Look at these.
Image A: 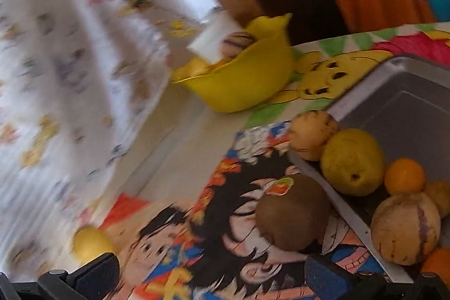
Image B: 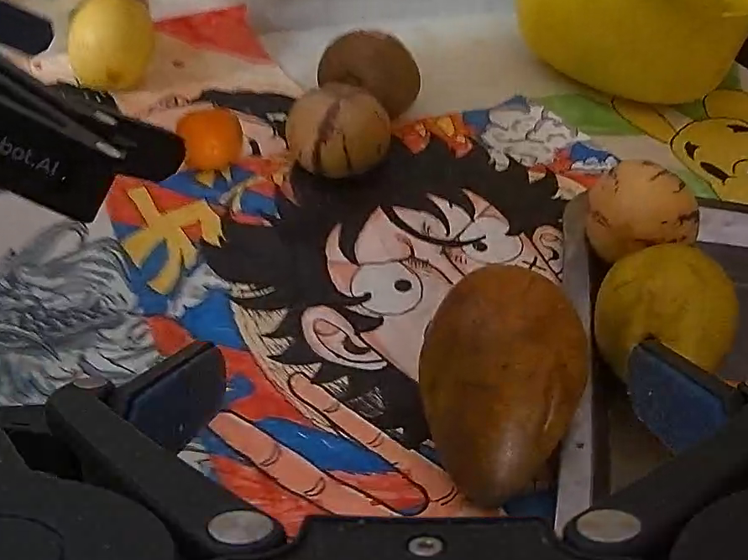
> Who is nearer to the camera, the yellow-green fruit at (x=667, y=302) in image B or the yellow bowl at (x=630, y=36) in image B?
The yellow-green fruit
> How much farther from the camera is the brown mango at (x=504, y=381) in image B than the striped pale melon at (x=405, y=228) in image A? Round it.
4 cm
